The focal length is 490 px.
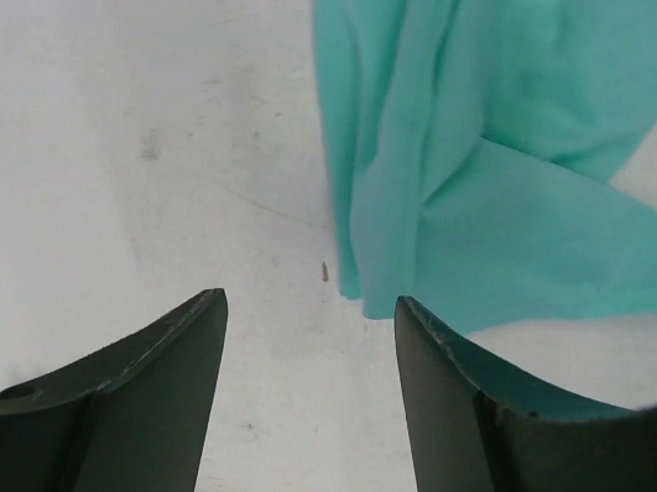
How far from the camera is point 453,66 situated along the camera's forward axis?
0.222 m

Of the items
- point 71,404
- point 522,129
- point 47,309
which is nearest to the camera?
point 71,404

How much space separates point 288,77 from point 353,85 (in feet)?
0.122

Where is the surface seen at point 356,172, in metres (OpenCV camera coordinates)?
(0.015, -0.039, 0.257)

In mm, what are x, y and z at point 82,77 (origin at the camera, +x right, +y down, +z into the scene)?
(-148, -101, 289)

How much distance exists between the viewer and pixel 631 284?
0.826 ft

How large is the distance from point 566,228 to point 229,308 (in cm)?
20.2

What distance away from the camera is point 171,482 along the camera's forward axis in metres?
0.102

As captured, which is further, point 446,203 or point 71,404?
point 446,203

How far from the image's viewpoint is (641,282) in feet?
0.820

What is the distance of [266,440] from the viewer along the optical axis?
1.088ft

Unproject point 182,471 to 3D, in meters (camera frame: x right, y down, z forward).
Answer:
(-0.033, 0.052, 0.110)

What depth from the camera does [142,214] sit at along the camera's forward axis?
0.999ft

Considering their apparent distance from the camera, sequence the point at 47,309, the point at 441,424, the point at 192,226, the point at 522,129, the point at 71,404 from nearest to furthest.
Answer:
1. the point at 71,404
2. the point at 441,424
3. the point at 522,129
4. the point at 192,226
5. the point at 47,309

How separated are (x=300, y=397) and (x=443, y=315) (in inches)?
4.30

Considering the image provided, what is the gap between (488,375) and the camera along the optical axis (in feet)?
0.279

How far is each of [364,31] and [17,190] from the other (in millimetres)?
242

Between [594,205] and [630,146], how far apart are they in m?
0.035

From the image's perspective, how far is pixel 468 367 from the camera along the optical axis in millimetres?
89

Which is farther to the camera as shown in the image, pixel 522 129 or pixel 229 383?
pixel 229 383

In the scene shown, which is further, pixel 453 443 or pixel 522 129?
pixel 522 129

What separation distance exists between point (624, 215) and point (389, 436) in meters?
0.192

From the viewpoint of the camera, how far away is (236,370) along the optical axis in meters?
0.322
